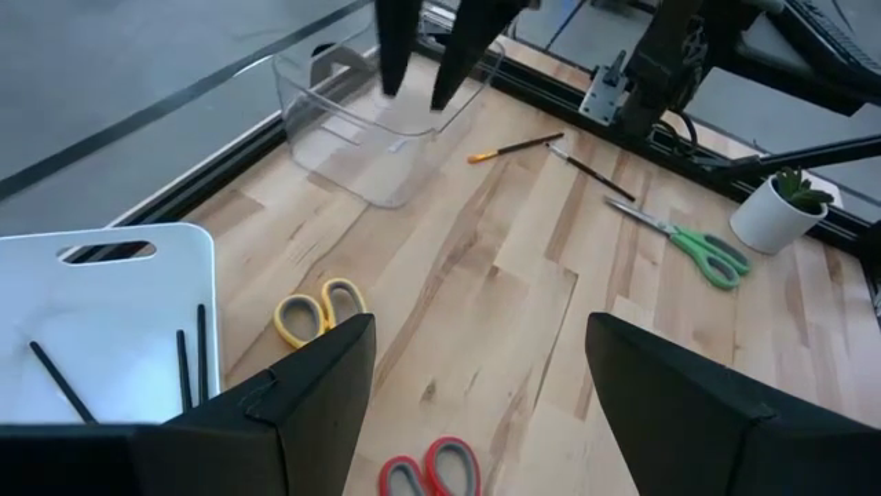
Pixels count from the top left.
Along the tool's pointing axis, how far past the tip is the white tray at (102, 310)? In m, please. 0.207 m
Is 0.5 m more than the distance from the fingertips to the yellow-handled scissors at (340, 303)? Answer yes or no. yes
The white tray at (102, 310), left of the hand or right of it? left
